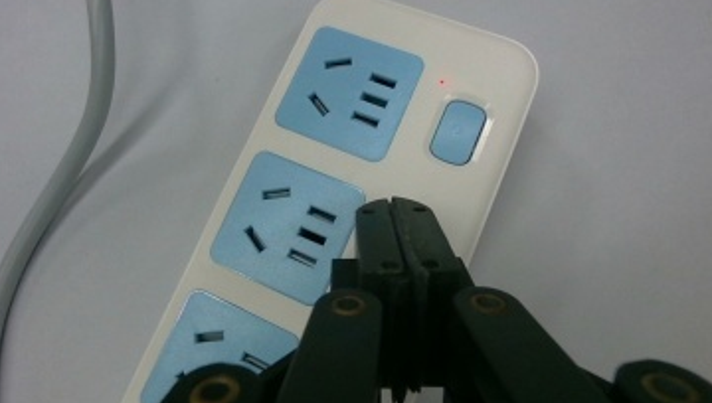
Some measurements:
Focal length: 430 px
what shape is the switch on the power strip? rounded rectangle
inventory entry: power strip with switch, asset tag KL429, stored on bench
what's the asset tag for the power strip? KL429
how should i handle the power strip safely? keep it dry and don't poke anything metal into the socket holes.
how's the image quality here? a bit soft and grainy
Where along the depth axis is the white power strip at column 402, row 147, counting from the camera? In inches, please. It's roughly 4.6 inches from the lens.
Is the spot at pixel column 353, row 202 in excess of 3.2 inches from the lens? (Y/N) Y.
